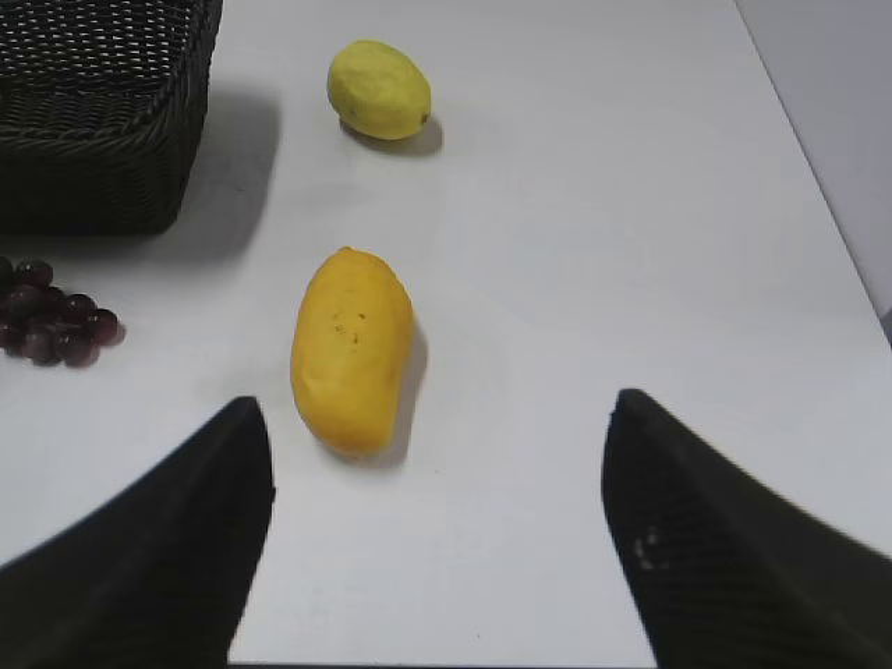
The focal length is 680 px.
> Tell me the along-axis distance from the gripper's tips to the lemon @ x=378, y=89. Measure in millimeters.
386 mm or so.
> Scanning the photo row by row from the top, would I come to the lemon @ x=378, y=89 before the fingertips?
Yes.
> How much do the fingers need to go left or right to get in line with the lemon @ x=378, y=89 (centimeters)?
Just about 3.6 cm left.
